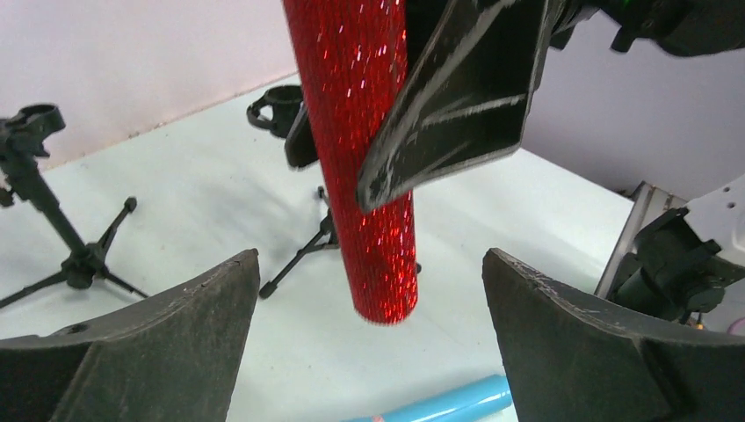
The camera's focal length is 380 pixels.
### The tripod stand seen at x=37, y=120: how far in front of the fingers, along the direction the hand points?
191 mm

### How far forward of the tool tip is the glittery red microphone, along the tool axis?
34 mm

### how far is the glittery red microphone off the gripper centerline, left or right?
6 mm to the left

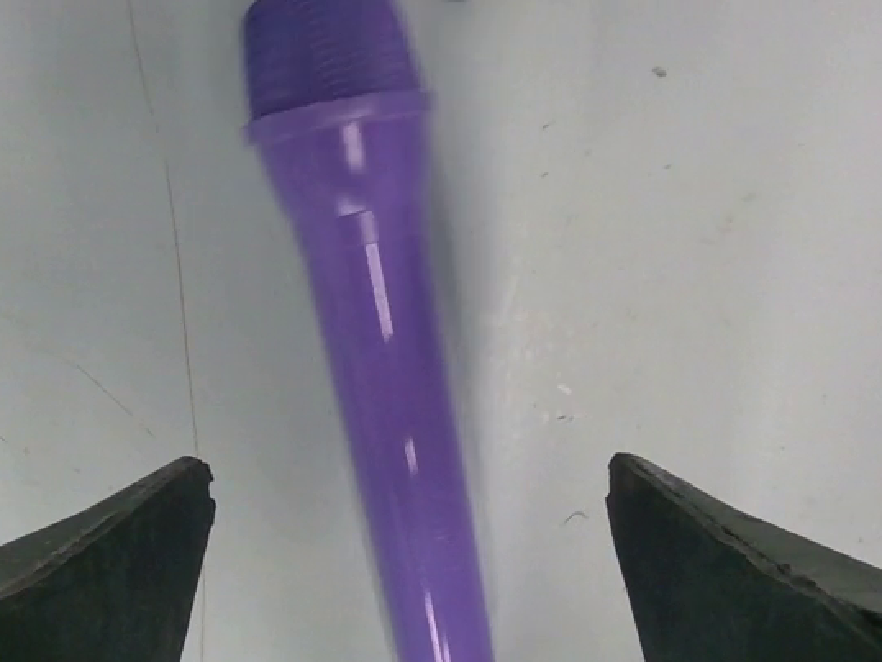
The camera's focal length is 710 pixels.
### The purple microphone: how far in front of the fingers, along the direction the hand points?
77 mm

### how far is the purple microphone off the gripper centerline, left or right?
16 mm to the left

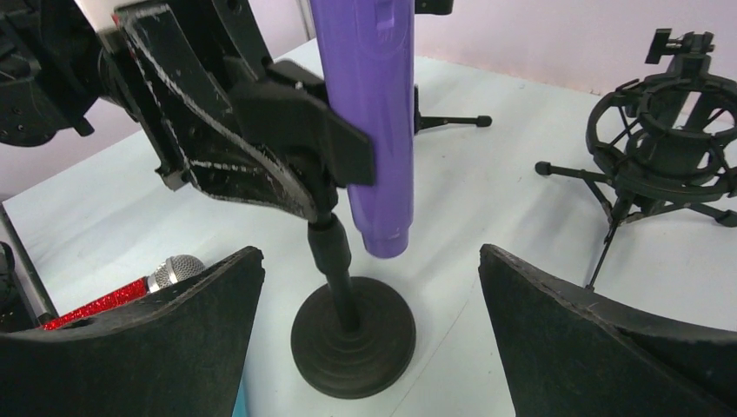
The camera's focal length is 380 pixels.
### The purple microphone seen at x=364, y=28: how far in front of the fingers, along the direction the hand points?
33 mm

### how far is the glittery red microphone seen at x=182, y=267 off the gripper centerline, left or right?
195 mm to the left

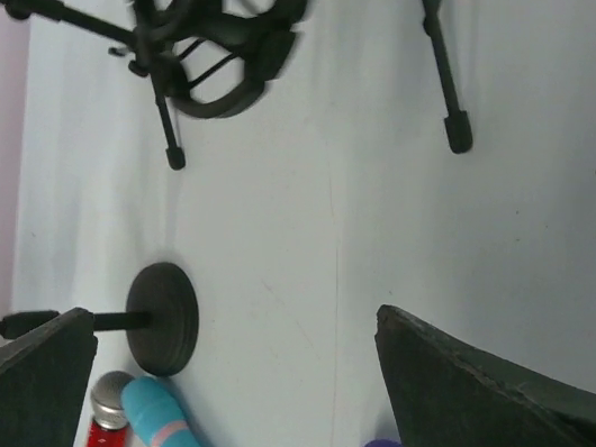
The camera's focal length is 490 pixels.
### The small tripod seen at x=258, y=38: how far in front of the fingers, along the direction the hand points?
67 mm

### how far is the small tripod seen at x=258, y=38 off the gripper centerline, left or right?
7 mm to the right

